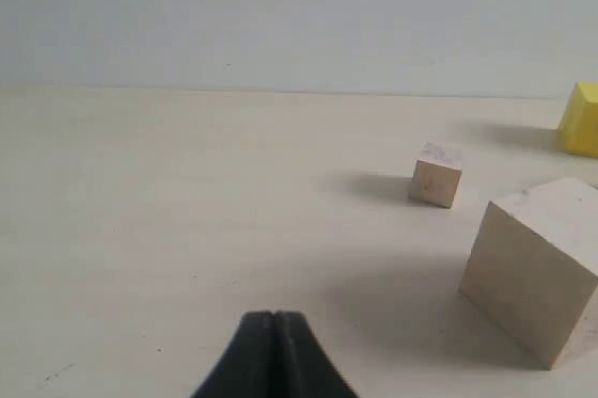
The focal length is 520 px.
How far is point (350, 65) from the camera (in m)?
0.652
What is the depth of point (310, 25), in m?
0.621
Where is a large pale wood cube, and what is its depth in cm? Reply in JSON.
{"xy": [544, 270], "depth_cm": 31.5}
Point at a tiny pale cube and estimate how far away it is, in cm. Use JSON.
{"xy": [435, 173], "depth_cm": 46.0}
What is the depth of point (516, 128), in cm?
61.1
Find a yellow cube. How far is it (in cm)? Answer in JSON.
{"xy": [589, 121], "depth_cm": 54.3}
